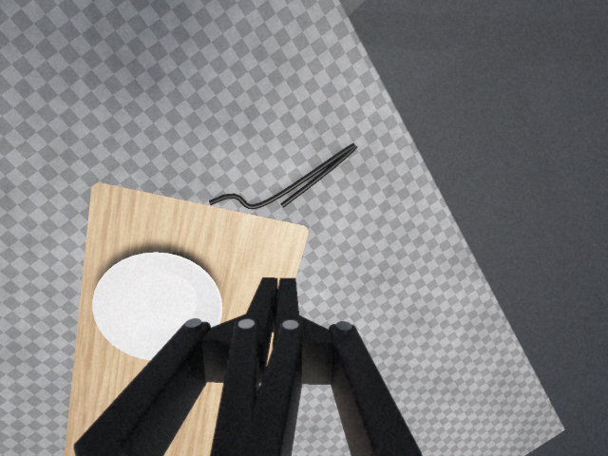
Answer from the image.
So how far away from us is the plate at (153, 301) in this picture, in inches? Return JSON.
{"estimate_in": 16}

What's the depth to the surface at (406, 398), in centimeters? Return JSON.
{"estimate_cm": 53}

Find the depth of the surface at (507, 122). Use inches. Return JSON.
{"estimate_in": 52}

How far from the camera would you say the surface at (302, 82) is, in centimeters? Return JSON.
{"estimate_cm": 37}

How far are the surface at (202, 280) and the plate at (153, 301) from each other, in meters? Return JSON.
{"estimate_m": 0.07}

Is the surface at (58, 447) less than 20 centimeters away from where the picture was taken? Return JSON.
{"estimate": false}

